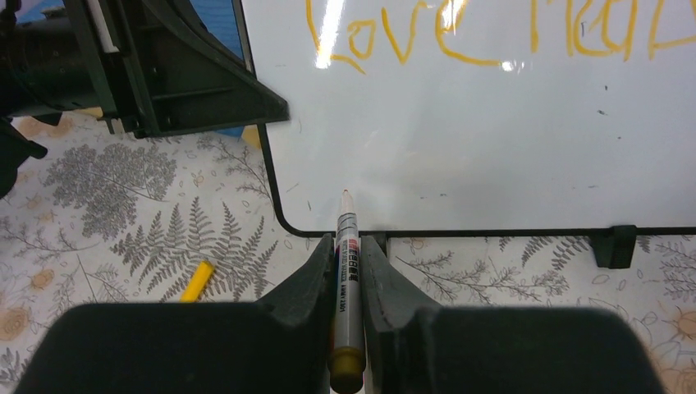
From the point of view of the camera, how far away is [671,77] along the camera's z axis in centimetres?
18.6

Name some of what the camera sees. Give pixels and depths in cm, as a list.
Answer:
- white marker (346, 247): 13.5 cm

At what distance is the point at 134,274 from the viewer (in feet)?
0.987

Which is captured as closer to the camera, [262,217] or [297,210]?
[297,210]

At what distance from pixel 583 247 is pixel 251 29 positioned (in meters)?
0.270

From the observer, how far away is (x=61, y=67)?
210 millimetres

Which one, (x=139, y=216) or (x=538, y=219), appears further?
(x=139, y=216)

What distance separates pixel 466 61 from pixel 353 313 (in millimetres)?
161

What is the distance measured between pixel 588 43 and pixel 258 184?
26.1cm

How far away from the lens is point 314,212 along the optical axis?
10.19 inches

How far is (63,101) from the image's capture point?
22.7 centimetres

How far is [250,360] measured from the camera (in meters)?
0.037

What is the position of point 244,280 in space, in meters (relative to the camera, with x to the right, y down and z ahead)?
(-0.086, 0.063, 0.284)

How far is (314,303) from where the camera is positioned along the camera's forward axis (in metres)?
0.079

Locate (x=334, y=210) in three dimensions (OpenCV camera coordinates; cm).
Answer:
(-1.2, 0.7, 25.6)

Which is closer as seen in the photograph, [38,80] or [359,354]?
[359,354]

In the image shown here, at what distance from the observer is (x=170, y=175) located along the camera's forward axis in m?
0.345

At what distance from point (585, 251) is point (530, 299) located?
5.6 centimetres
